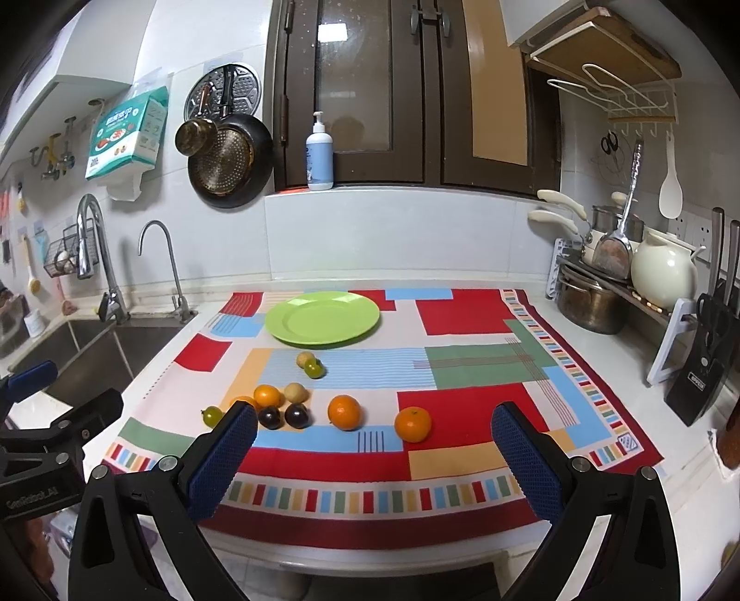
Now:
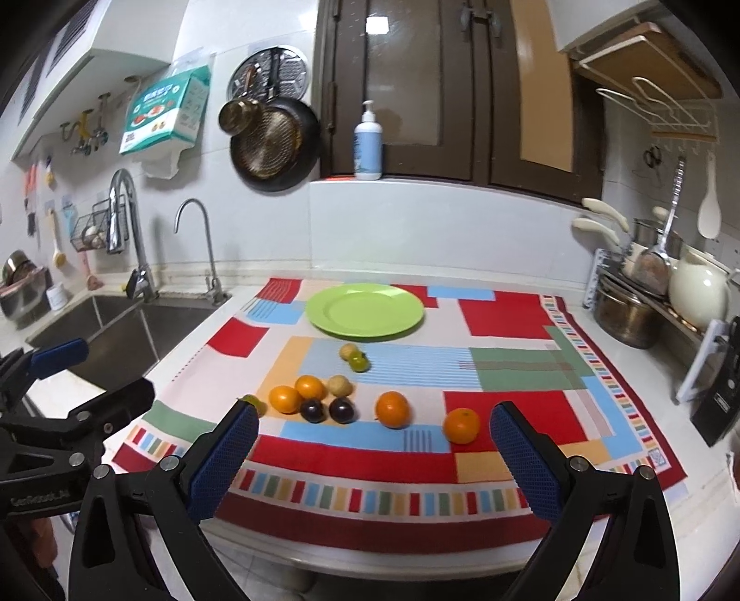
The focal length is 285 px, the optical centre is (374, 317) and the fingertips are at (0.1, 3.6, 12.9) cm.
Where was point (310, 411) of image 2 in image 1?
[267, 418]
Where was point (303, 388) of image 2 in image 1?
[261, 397]
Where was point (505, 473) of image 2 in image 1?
[460, 469]
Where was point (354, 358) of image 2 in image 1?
[309, 365]
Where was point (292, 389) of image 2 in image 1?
[251, 399]
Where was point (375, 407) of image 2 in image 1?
[327, 411]
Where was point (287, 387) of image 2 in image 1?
[247, 397]
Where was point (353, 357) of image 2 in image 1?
[308, 364]
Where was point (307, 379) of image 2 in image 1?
[264, 388]
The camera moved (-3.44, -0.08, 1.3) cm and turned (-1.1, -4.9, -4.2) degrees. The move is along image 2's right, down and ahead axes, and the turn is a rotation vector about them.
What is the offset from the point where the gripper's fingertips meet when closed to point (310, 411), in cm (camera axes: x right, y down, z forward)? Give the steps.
Same point in image 1: (267, 418)
Lens distortion: too large to triangulate
Depth ≈ 29.6 cm
Right of the camera ≈ -7.0 cm
Down from the camera ≈ 10.2 cm
From the fingertips = (right, down, depth) − fingertips = (-7.0, 10.2, 29.6) − (0.1, 3.6, 12.9) = (-7.1, 6.6, 16.7) cm
Would the fingertips close on that exact spot? no
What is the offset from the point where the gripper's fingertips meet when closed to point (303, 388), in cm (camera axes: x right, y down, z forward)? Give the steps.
Same point in image 1: (261, 397)
Lens distortion: too large to triangulate
Depth ≈ 32.3 cm
Right of the camera ≈ -8.3 cm
Down from the camera ≈ 8.3 cm
From the fingertips = (right, down, depth) − fingertips = (-8.3, 8.3, 32.3) − (0.1, 3.6, 12.9) = (-8.4, 4.7, 19.4) cm
Would the fingertips close on that exact spot? no
